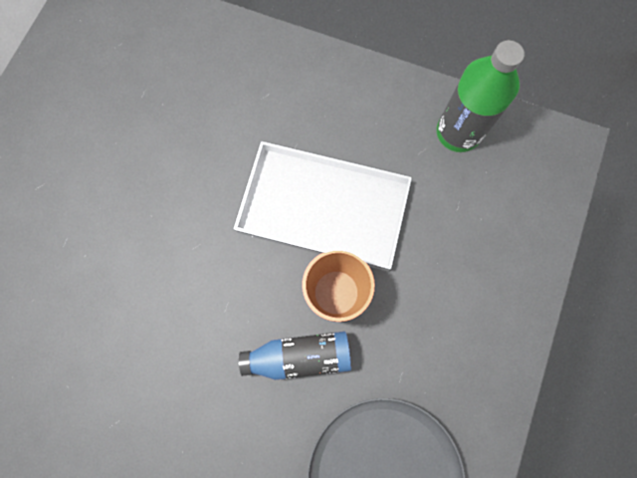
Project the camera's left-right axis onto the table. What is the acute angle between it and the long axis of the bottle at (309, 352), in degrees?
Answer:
7
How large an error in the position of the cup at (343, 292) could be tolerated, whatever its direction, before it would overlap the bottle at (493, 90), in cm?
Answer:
22
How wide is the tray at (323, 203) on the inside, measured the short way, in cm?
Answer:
13
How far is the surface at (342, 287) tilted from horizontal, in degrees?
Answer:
0
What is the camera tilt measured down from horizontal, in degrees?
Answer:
77
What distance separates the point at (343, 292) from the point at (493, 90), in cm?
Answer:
31
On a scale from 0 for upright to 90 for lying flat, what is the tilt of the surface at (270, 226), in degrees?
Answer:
90
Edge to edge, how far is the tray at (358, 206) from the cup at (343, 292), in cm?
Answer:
1
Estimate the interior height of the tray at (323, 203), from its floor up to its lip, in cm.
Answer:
2
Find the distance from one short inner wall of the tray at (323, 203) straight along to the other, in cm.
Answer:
21
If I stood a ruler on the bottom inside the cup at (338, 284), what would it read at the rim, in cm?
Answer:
9
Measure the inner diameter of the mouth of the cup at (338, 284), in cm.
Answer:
8
